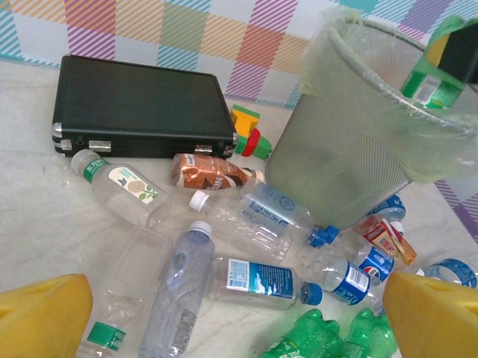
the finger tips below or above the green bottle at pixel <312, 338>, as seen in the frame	above
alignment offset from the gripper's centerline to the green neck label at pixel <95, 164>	left 0.203 m, down 0.094 m
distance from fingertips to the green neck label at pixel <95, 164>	0.394 m
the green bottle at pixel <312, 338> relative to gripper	right 0.094 m, down 0.256 m, forward 0.164 m
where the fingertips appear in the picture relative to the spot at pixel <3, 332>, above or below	above
